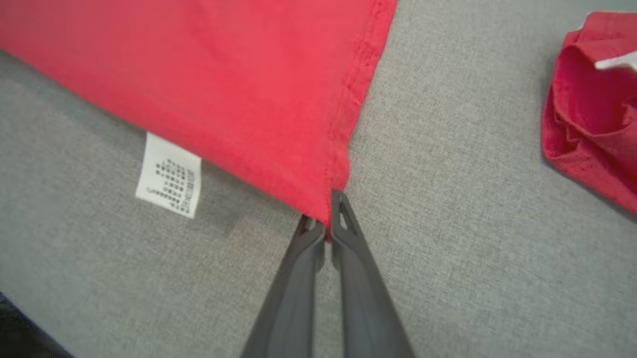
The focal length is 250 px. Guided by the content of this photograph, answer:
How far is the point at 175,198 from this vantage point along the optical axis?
0.097 metres

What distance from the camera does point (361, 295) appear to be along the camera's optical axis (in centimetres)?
6.1

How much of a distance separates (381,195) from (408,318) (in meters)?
0.061

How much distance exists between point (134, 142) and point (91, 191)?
0.037m

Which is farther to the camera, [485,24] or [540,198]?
[485,24]

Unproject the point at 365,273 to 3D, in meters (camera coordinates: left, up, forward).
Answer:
(-0.012, -0.025, 0.064)

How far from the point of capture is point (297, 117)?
0.492ft

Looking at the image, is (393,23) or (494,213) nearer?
(494,213)

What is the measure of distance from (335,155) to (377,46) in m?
0.091

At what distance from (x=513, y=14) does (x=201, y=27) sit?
0.836 feet

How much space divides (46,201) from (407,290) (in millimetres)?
215

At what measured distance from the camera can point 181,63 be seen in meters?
0.162

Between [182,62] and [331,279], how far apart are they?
0.167 metres

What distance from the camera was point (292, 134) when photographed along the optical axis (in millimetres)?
145

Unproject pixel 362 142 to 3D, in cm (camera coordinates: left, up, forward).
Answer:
(-2.6, 2.1, 14.5)

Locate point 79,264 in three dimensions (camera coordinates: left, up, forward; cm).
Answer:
(13.5, -4.9, 13.3)

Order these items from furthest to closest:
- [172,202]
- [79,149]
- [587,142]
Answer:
[79,149]
[587,142]
[172,202]

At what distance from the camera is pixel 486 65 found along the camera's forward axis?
0.560 ft

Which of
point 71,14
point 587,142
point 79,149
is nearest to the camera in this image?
point 587,142

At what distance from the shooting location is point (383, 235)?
0.417 feet

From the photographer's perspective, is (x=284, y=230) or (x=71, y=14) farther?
(x=71, y=14)

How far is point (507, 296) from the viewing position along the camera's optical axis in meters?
0.117

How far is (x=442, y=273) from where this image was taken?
0.121 meters
